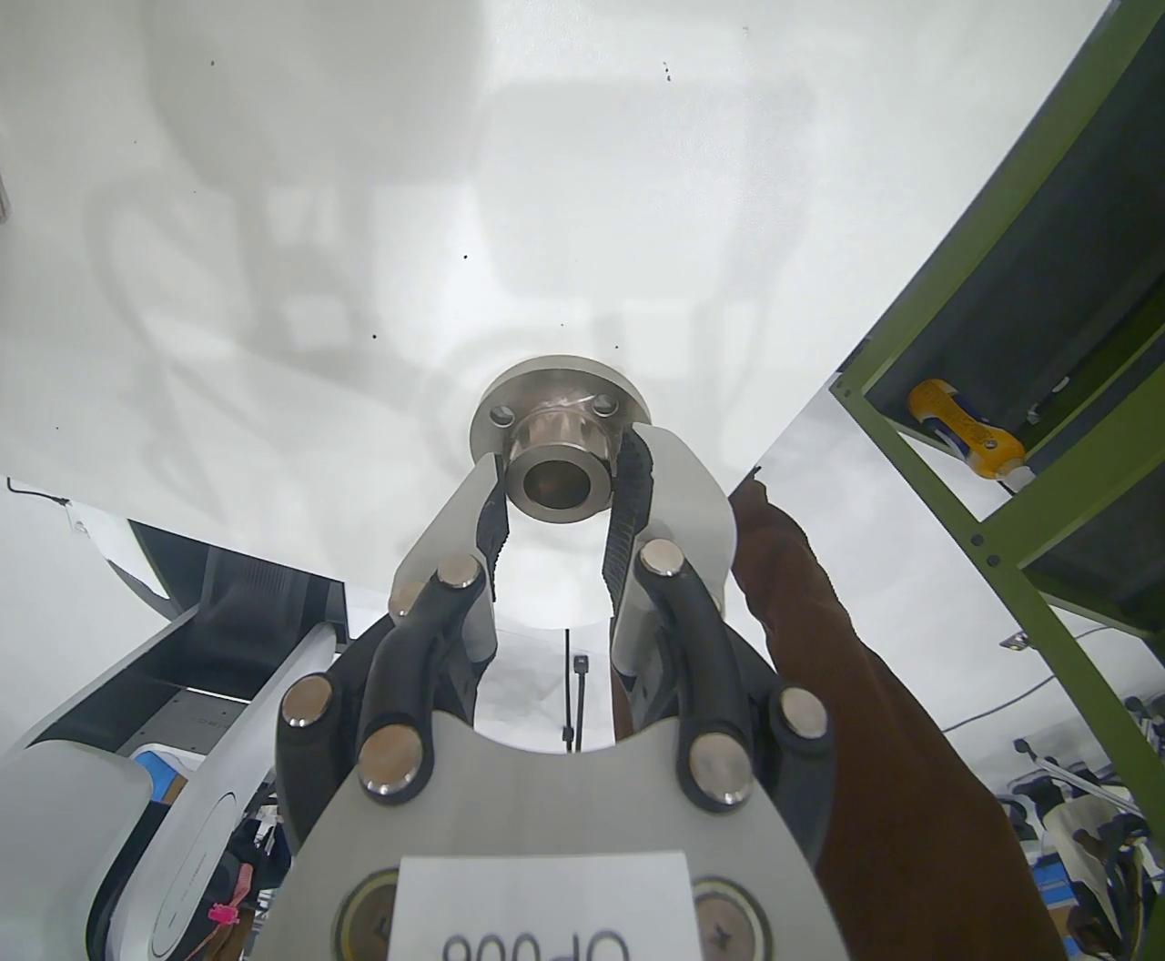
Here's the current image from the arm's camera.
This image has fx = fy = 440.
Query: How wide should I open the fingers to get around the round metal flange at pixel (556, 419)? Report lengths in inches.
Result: Approx. 1.7 inches
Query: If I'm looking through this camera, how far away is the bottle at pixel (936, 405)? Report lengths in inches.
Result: Approx. 23.2 inches
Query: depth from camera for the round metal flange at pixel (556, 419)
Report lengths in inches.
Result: Approx. 4.8 inches
